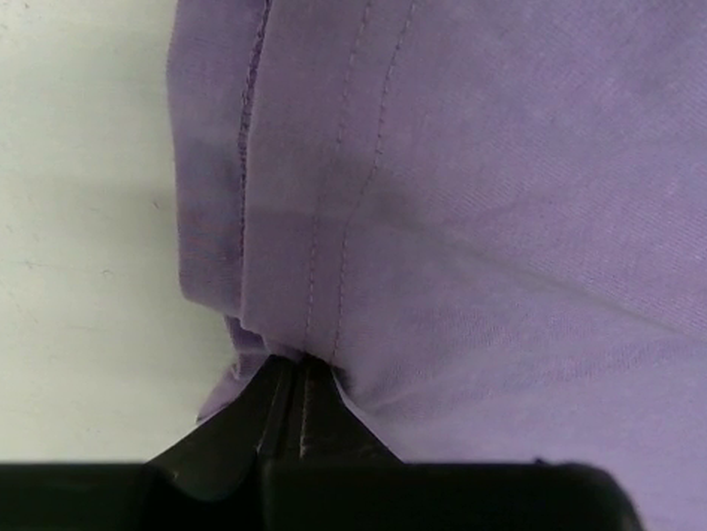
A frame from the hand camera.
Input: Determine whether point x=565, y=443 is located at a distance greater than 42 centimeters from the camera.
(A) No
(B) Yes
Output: (A)
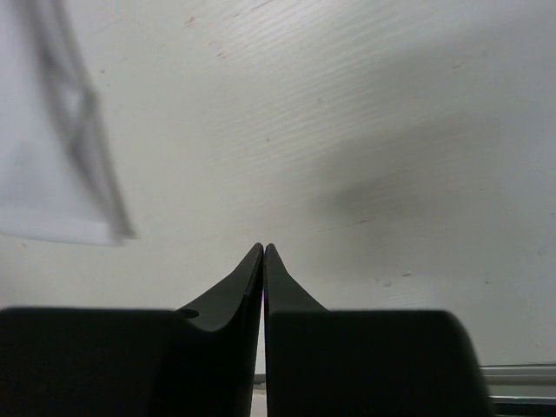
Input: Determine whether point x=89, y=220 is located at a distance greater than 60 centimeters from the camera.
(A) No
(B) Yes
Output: (A)
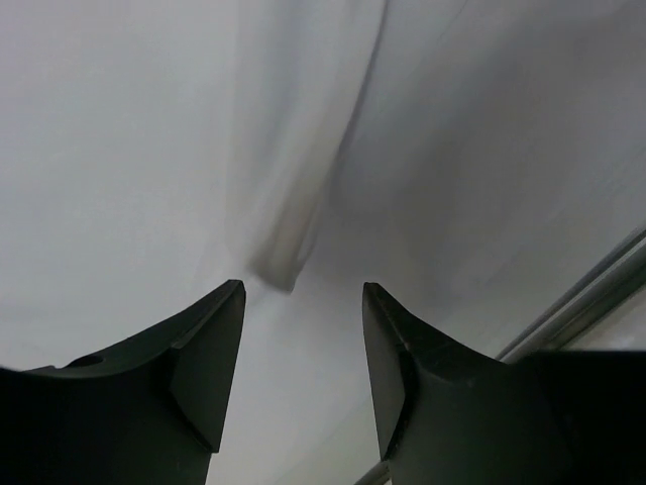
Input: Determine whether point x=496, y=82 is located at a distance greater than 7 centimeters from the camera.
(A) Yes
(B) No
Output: (A)
